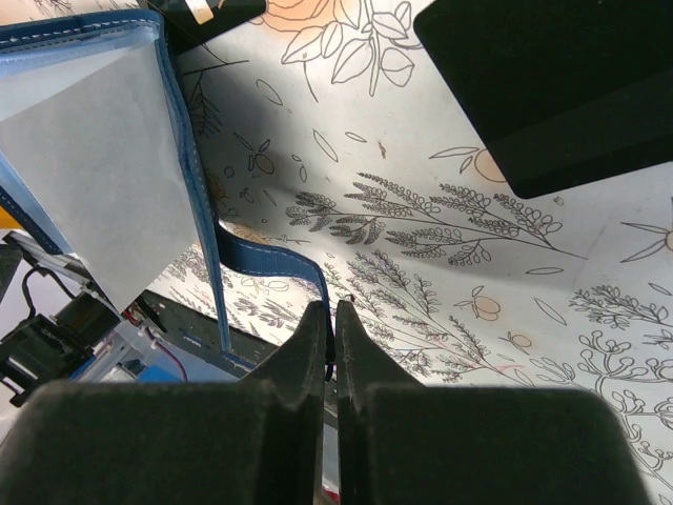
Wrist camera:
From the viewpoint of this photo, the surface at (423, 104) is 4.2 inches away.
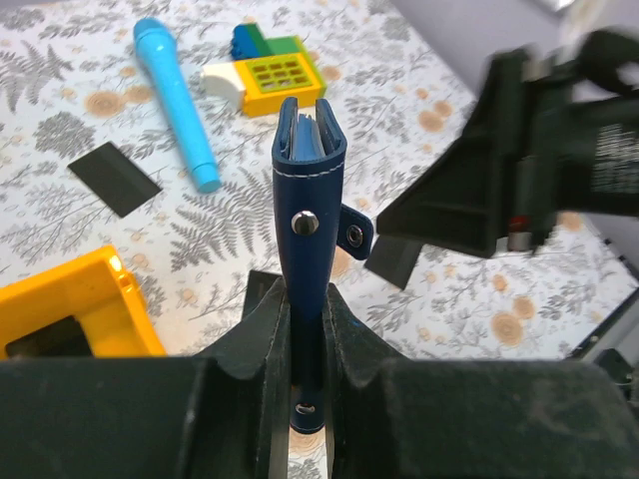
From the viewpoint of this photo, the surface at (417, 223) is 9.3 inches away.
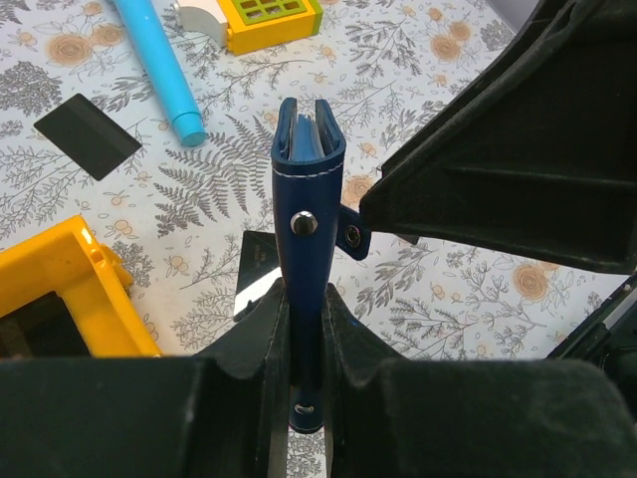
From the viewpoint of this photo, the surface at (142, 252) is 13.5 inches away.
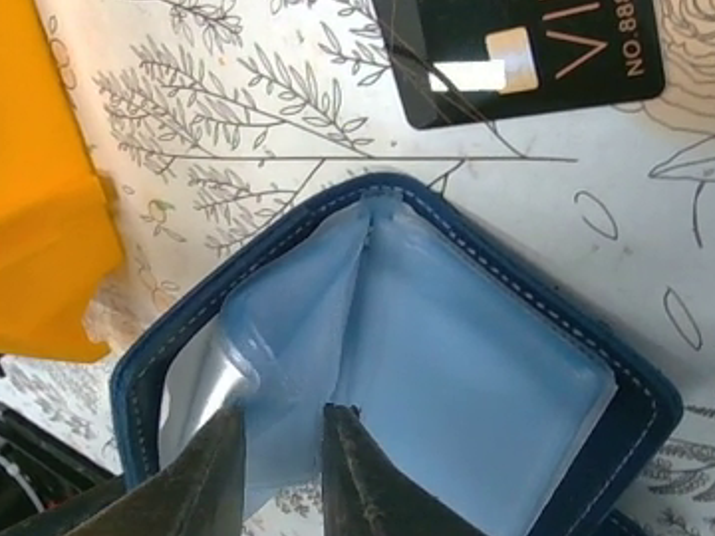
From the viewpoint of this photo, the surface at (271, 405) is 6.0 inches away.
